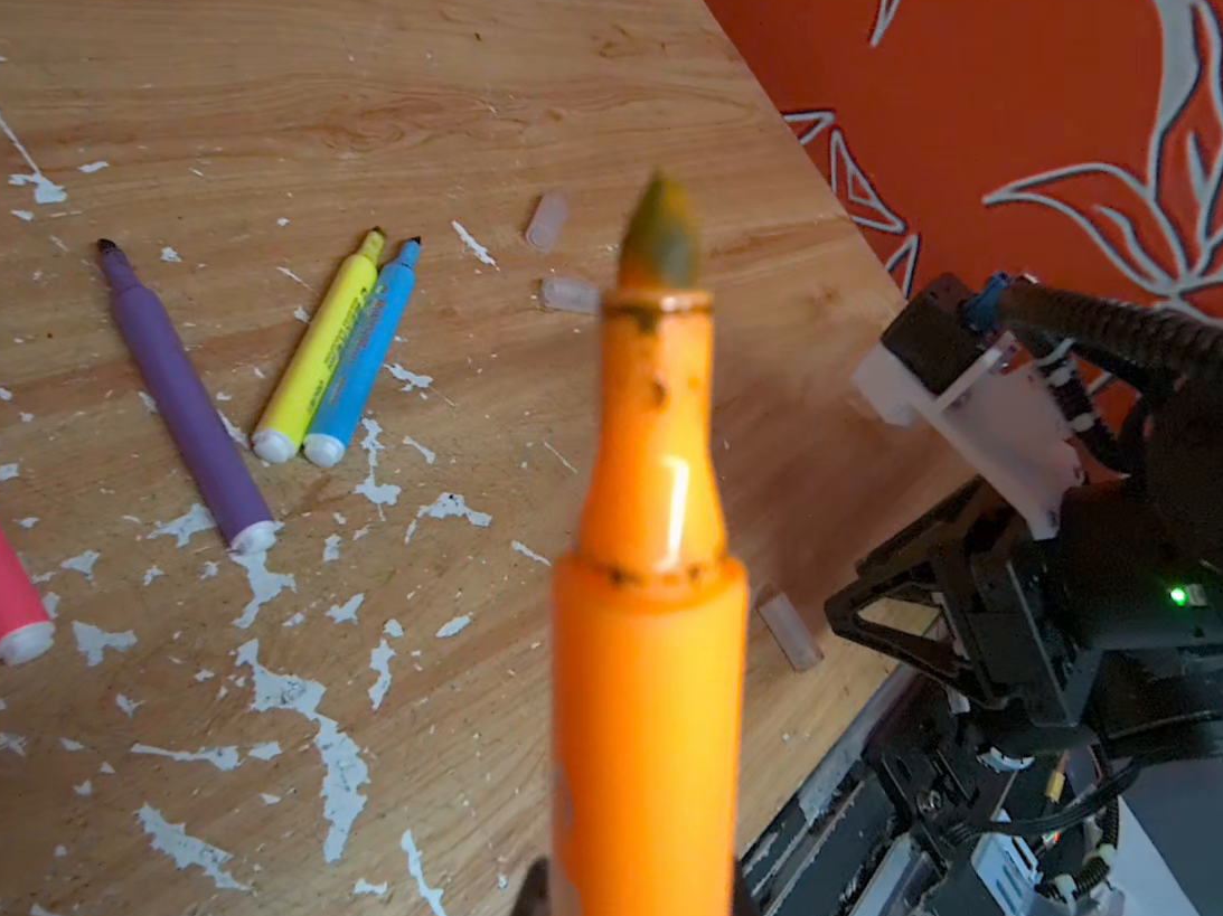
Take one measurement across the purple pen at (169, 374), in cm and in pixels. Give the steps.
True span ≈ 12.5 cm
Edges: (100, 240), (261, 551)
Apparent span = sqrt((261 - 100)^2 + (551 - 240)^2) = 350 px
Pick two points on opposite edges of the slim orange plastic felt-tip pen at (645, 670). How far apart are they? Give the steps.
True span ≈ 1.4 cm
Edges: (554, 669), (742, 673)
Apparent span = sqrt((742 - 554)^2 + (673 - 669)^2) = 188 px
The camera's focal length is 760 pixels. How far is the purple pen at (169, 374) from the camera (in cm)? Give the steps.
Distance = focal length * true span / apparent span = 760 * 12.5 / 350 = 27.1 cm
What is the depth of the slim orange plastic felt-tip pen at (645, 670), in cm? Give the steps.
Distance = focal length * true span / apparent span = 760 * 1.4 / 188 = 5.7 cm
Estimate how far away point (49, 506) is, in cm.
23.8
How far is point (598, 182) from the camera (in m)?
0.465
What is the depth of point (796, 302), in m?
0.526
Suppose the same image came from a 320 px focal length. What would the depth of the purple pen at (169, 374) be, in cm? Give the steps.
Distance = focal length * true span / apparent span = 320 * 12.5 / 350 = 11.4 cm
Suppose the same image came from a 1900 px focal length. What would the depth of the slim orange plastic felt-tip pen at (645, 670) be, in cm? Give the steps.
Distance = focal length * true span / apparent span = 1900 * 1.4 / 188 = 14.1 cm
